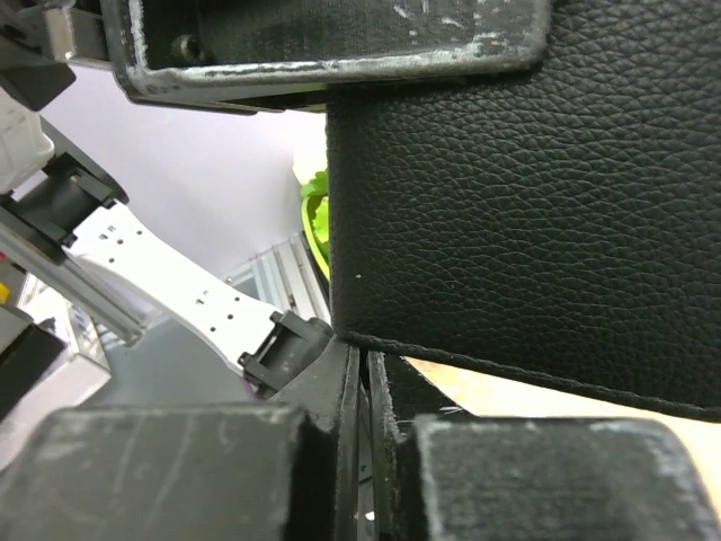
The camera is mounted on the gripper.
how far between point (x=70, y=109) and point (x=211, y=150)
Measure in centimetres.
That's roughly 15.7 cm.

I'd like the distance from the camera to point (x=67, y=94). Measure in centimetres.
It's 48.5 cm away.

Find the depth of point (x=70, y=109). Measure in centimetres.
Around 49.6 cm.

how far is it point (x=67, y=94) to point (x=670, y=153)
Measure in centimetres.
Looks like 59.1 cm.

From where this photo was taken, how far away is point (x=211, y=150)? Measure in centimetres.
The camera is 57.9 cm from point (x=211, y=150).

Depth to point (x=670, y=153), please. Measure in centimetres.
Close to 7.9 cm.

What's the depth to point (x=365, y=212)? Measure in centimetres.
About 10.5 cm.

